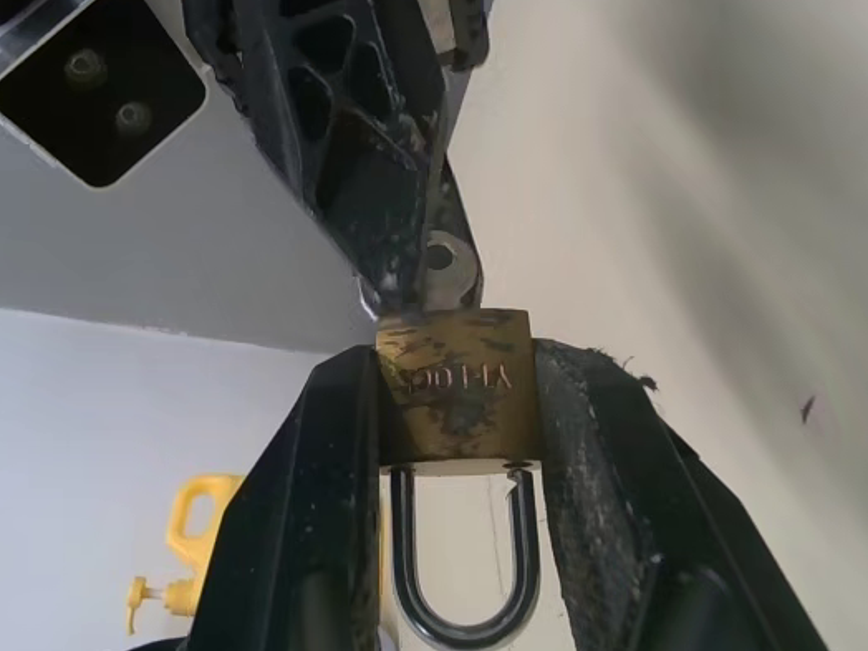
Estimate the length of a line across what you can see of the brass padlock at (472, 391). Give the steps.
Actual size ≈ 2.0 cm
Endpoints: (391, 394), (535, 389)
Size in pixels = √((535 − 391)² + (394 − 389)²) = 144 px
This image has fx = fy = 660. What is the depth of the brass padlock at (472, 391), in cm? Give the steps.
Distance = focal length × actual size ÷ size in pixels = 660 × 2.0 ÷ 144 = 9.2 cm
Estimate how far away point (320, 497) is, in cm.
6.5
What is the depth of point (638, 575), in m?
0.060
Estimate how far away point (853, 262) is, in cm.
16.2
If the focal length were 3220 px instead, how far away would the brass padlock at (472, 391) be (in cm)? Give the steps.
Distance = focal length × actual size ÷ size in pixels = 3220 × 2.0 ÷ 144 = 44.7 cm
